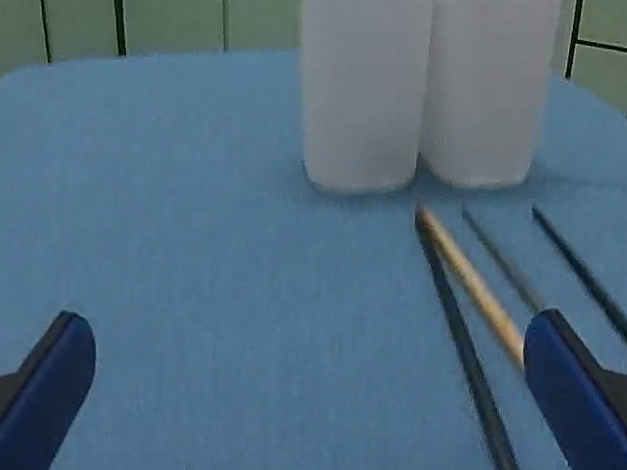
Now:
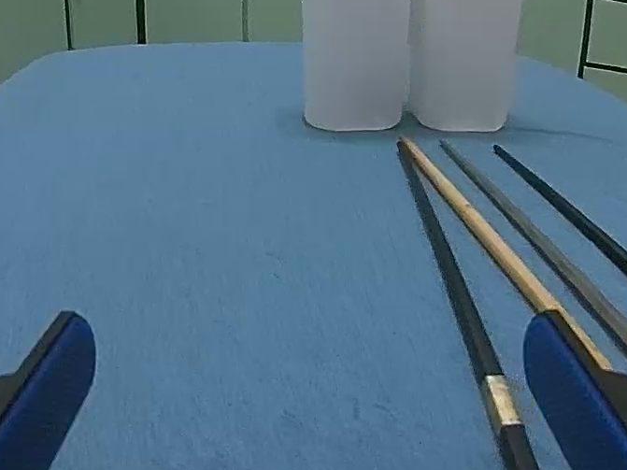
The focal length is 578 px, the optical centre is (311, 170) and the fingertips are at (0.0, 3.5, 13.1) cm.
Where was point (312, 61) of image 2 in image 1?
[315, 110]
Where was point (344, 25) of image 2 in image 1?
[361, 69]
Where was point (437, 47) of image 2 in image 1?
[455, 91]
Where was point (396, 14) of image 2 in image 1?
[412, 60]
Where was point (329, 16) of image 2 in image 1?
[336, 61]
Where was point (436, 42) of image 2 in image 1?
[455, 86]
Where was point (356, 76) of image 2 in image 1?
[365, 127]
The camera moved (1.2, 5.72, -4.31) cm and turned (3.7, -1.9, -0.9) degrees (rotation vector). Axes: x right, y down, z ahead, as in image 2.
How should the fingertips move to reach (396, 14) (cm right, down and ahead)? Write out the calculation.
Same point in image 1: (412, 60)
Lens distortion: small
With the camera's turn undone = (412, 60) rotated by (-3.7, 1.9, 0.9) degrees = (432, 99)
Disparity in y = 99 − 14 = 85 px
Pixels from centre = 99 − 170 = -71 px
Depth = (focal length × move down − pixels from centre × move ahead) ÷ disparity = (578 × 5.72 − (-71) × (-4.31)) ÷ 85 = (3306.16 − 306.01) ÷ 85 = 3000.15 ÷ 85 = 35.3 cm
Right of the camera ≈ 5.4 cm
Down from the camera ≈ -9.9 cm
From the fingertips = (right, down, depth) − fingertips = (5.4, -9.9, 35.3) − (0.0, 3.5, 13.1) = (5.4, -13.4, 22.2) cm
If I closed now, would that point be between the fingertips? no
